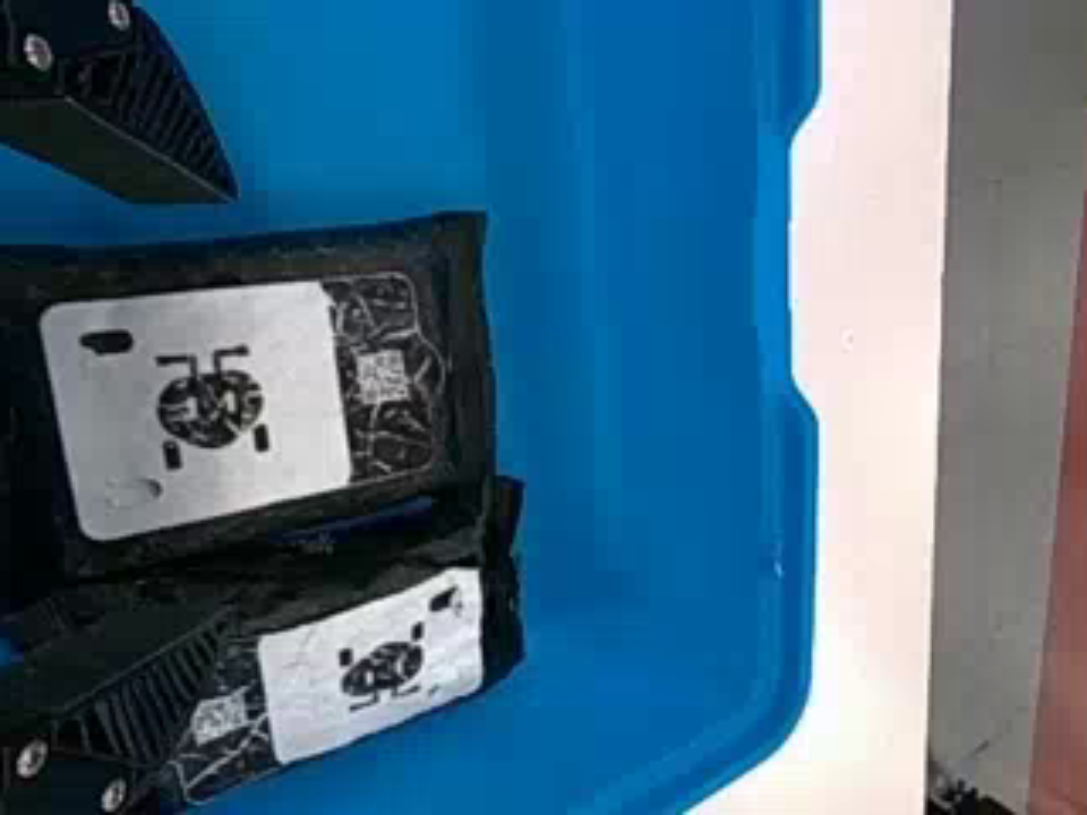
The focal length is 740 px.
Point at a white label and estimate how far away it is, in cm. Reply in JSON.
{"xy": [375, 663], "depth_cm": 21.0}
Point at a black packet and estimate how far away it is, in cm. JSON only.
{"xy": [140, 365], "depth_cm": 17.4}
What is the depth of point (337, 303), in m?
0.196
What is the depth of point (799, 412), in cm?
22.1
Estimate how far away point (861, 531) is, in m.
0.375
